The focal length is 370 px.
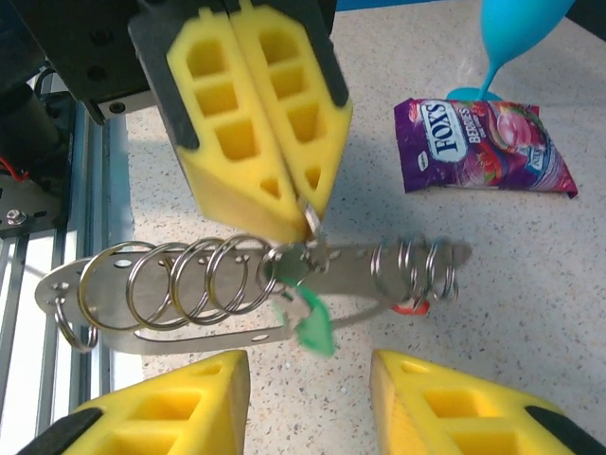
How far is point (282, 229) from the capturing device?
0.334 ft

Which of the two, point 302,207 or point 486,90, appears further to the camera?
point 486,90

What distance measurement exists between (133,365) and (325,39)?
0.245 meters

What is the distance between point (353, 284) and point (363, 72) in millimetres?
443

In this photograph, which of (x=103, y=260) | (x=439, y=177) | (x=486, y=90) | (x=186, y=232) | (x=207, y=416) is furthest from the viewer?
(x=486, y=90)

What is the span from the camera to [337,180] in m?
0.367

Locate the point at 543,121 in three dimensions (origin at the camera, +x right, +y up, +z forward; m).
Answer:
(0.285, 0.131, 0.438)

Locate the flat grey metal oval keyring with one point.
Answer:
(204,340)

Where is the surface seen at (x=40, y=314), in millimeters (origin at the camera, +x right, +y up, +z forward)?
(-197, -62, 274)

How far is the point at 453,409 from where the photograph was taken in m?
0.073

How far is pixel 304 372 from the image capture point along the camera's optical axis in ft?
0.838

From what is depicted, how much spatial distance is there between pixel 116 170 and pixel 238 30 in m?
0.326

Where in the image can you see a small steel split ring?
(311, 220)

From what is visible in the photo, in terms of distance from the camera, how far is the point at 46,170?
34.7cm

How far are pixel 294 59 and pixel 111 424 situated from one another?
0.313 ft

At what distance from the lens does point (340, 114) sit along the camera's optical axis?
4.09 inches

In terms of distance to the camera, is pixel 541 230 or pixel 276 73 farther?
pixel 541 230

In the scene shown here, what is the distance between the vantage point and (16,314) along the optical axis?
273 mm

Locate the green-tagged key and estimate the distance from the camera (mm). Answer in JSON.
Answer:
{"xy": [315, 329], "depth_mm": 119}

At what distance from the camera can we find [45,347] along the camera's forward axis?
0.852ft

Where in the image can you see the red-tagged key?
(410,305)
